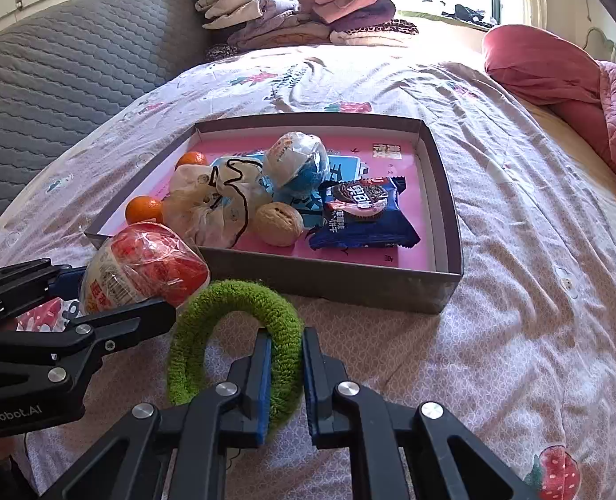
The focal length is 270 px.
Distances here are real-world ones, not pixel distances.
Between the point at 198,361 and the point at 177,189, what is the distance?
0.138 metres

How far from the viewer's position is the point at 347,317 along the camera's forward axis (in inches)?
6.10

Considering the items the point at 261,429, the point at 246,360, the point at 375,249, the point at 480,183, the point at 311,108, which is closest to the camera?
the point at 261,429

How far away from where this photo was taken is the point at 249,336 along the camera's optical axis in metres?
0.149

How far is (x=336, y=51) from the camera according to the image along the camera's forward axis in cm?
65.4

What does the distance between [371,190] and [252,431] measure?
16.6 centimetres

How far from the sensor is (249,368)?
0.286 feet

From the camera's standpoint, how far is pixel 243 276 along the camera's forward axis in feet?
0.551

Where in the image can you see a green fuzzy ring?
[238, 342]

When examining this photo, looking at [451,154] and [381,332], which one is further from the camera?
[451,154]

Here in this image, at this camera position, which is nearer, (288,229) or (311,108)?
(288,229)

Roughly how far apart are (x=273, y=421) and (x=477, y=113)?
49.1 cm

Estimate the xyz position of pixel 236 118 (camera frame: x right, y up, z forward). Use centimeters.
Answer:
(-9.1, 17.6, 32.3)

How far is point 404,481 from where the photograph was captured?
1.61 inches

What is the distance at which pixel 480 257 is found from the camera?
6.76 inches

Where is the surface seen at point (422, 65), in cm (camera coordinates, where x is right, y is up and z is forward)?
(29.7, 46.7, 53.0)

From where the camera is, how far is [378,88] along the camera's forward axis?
42.4 cm

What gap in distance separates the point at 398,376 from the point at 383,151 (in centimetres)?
22.7
